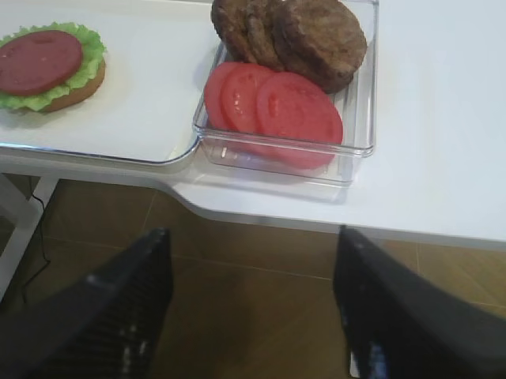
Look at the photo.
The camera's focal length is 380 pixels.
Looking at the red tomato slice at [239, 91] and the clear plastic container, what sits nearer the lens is the red tomato slice.
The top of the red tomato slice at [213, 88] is 5 cm above the table.
